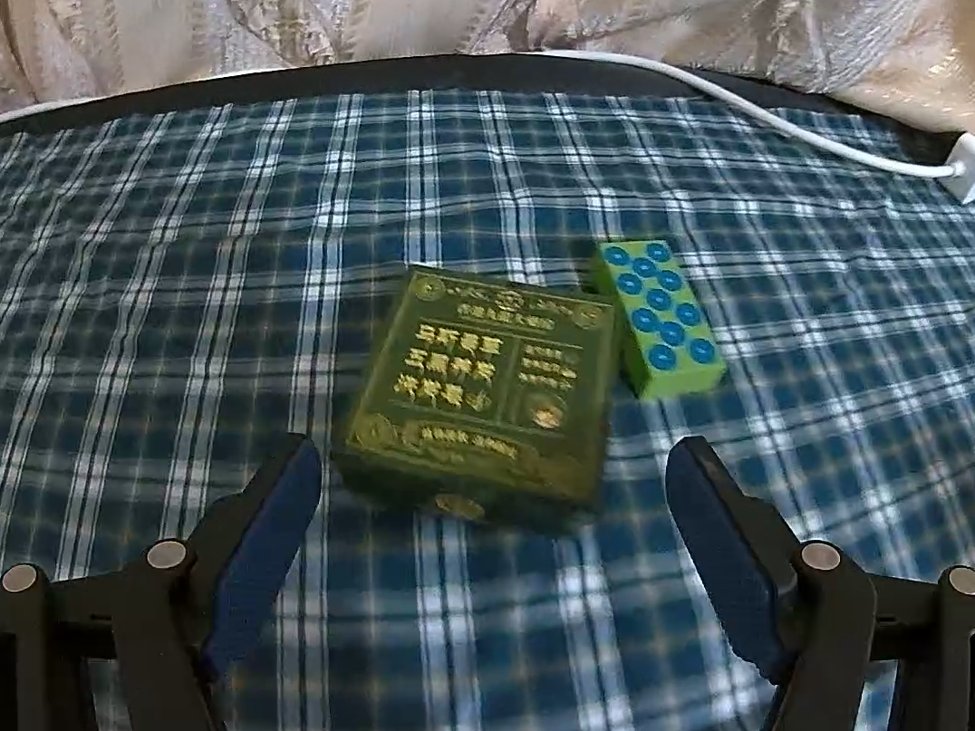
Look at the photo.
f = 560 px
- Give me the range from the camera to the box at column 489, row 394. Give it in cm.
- Somewhere near 13.8 centimetres.
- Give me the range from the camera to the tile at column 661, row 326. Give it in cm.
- Somewhere near 18.0 centimetres.
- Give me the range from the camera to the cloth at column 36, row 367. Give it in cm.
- Somewhere near 16.1 centimetres.
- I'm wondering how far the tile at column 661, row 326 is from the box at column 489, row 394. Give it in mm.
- Somewhere around 72 millimetres.
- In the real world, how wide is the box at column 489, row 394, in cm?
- 6.3 centimetres, roughly.
